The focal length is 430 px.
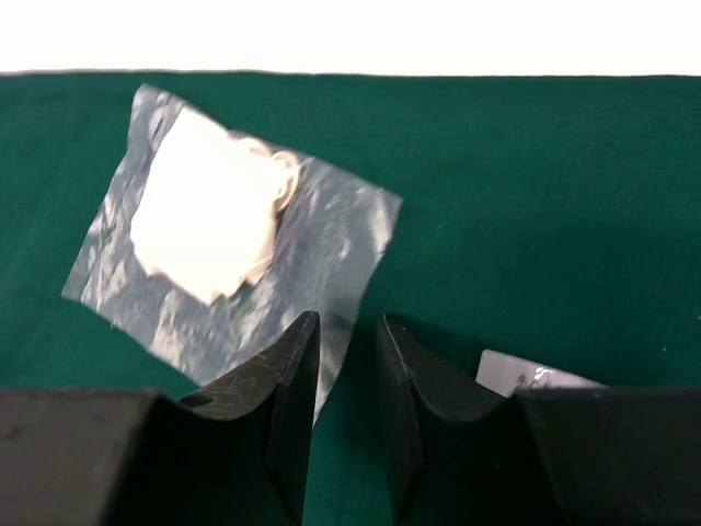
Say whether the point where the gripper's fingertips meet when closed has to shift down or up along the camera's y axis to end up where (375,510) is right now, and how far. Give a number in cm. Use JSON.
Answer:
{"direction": "down", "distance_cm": 6.6}

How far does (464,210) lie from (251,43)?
12.5cm

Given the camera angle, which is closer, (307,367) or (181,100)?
(307,367)

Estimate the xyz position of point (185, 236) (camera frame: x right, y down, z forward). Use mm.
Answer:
(-69, -11, 184)

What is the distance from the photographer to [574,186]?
13.5 centimetres

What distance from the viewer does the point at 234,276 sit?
0.173m

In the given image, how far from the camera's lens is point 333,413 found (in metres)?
0.155

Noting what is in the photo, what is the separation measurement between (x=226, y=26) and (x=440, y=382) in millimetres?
190

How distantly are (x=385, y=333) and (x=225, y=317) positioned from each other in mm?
81

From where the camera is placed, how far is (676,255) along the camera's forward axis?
0.124 metres

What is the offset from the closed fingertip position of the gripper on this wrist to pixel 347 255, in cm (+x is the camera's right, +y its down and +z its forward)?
(0.3, -2.1, 0.9)

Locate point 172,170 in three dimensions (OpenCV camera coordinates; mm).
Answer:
(-77, -40, 189)

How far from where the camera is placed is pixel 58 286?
208 mm

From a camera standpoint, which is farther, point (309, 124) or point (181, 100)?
point (181, 100)

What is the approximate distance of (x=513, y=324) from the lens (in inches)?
5.38

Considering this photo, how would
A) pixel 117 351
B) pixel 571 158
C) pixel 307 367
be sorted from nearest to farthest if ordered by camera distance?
pixel 307 367 < pixel 571 158 < pixel 117 351

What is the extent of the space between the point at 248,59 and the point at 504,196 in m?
0.128

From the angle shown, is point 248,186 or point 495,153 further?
point 248,186

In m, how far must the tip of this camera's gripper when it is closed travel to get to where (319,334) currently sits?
0.010

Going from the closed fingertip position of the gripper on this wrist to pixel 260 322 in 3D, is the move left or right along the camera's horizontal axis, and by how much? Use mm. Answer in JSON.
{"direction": "left", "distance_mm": 32}

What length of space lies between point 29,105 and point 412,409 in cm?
26.6

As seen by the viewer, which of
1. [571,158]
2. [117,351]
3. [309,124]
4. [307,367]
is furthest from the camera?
[117,351]

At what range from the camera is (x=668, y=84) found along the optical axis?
0.422ft

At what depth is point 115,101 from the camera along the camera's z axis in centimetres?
20.9

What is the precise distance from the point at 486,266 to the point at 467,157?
38 mm

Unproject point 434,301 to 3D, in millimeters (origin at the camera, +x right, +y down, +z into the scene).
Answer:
(29, 14, 146)

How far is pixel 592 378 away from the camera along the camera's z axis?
12.7 centimetres
